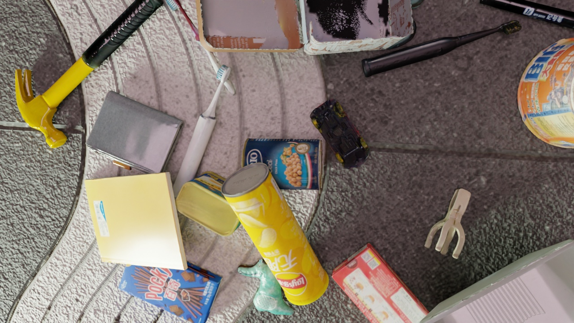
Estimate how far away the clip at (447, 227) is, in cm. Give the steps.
Edges: (467, 190), (440, 253)
Physical span across the line of sight ≈ 9.6 cm
Span in the image = sqrt((467 - 440)^2 + (253 - 190)^2) = 69 px
Focal length ≈ 410 px
Depth = focal length * physical span / span in the image = 410 * 9.6 / 69 = 57.0 cm
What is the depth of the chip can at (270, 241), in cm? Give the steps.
Edges: (240, 168), (313, 302)
Physical span across the line of sight ≈ 21.4 cm
Span in the image = sqrt((313 - 240)^2 + (302 - 168)^2) = 153 px
Depth = focal length * physical span / span in the image = 410 * 21.4 / 153 = 57.3 cm
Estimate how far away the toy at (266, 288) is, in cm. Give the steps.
Edges: (259, 259), (288, 315)
Physical span across the line of sight ≈ 10.0 cm
Span in the image = sqrt((288 - 259)^2 + (315 - 259)^2) = 63 px
Depth = focal length * physical span / span in the image = 410 * 10.0 / 63 = 65.1 cm
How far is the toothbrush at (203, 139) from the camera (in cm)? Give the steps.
Edges: (225, 65), (175, 197)
Physical span across the line of sight ≈ 21.6 cm
Span in the image = sqrt((225 - 175)^2 + (197 - 65)^2) = 141 px
Depth = focal length * physical span / span in the image = 410 * 21.6 / 141 = 62.8 cm
